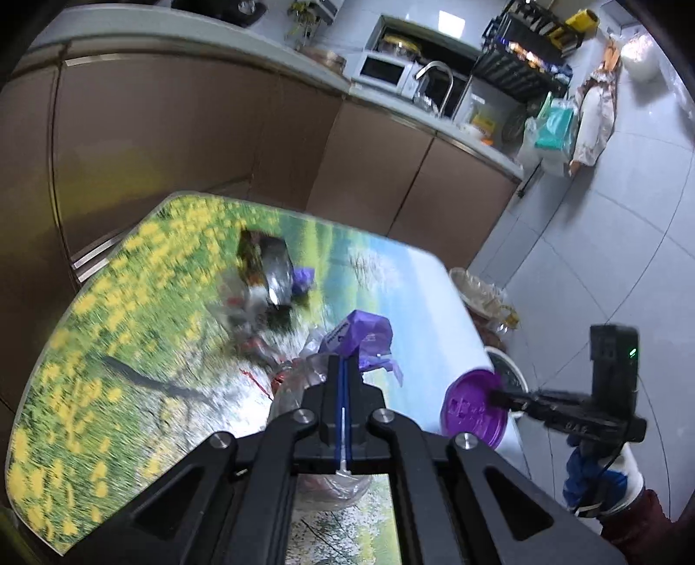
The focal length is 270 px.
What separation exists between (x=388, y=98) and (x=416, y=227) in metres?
0.641

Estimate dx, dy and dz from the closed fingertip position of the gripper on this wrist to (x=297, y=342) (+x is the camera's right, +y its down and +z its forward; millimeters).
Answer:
(-51, 19, 155)

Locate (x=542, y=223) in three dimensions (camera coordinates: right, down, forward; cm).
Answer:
(84.4, -29.9, 87.7)

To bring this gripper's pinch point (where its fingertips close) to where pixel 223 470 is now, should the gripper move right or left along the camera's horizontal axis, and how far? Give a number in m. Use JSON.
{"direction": "left", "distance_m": 0.031}

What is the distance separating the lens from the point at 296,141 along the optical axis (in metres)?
0.849

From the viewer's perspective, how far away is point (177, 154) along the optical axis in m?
0.388

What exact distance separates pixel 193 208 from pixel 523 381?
0.977 metres

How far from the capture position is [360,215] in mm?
1304

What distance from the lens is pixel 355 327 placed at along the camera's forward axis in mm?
127

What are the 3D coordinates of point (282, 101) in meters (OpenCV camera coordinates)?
(-0.177, -0.547, 0.603)

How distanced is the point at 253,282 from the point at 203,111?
0.400 metres

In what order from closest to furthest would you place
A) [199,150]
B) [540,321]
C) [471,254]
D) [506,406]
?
[506,406] < [199,150] < [540,321] < [471,254]

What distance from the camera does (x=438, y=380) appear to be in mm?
313

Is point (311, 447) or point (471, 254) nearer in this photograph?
point (311, 447)

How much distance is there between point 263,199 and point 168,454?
0.856 meters

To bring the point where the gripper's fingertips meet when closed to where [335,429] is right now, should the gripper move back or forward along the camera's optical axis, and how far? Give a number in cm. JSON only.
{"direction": "back", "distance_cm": 5.5}

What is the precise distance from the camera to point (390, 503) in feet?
0.586

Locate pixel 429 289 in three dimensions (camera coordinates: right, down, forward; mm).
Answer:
(154, -7, 466)

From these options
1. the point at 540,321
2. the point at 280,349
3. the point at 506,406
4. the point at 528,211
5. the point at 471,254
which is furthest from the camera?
the point at 471,254

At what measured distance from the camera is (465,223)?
1.162m

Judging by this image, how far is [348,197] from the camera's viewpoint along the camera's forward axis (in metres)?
1.270

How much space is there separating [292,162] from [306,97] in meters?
0.267

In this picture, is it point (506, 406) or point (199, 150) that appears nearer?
point (506, 406)

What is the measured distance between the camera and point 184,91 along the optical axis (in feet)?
0.985

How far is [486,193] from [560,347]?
774mm

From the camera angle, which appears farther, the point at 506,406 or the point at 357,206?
the point at 357,206

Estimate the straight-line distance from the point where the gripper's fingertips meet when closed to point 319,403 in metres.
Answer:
0.042
